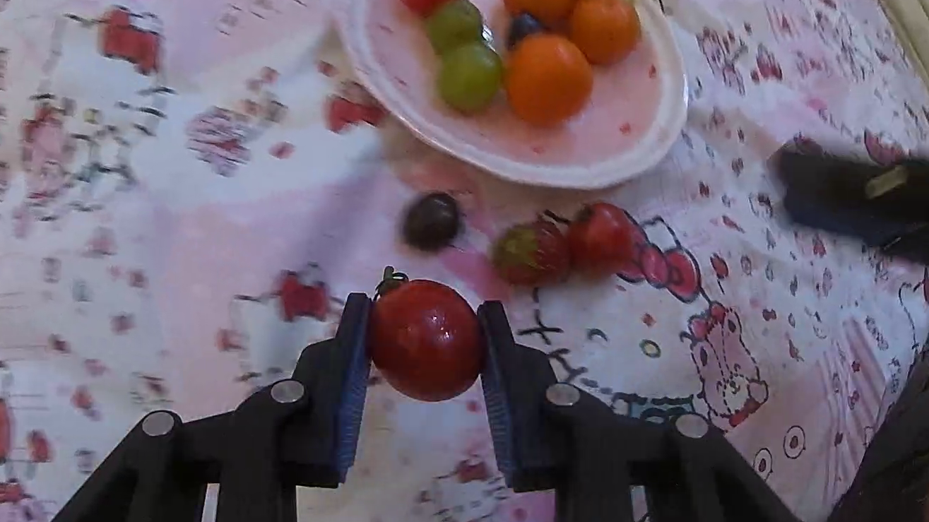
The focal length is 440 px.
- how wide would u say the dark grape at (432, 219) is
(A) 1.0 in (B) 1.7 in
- (A) 1.0 in
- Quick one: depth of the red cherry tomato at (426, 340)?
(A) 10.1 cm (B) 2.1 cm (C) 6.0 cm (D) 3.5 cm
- (A) 10.1 cm
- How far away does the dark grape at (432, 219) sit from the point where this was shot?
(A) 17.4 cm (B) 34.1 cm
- (A) 17.4 cm
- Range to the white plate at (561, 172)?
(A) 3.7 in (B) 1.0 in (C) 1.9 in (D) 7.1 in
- (D) 7.1 in
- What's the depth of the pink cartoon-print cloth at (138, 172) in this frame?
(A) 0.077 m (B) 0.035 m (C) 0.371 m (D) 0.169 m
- (D) 0.169 m
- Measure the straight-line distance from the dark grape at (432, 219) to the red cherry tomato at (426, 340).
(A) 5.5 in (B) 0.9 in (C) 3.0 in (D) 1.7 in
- (C) 3.0 in
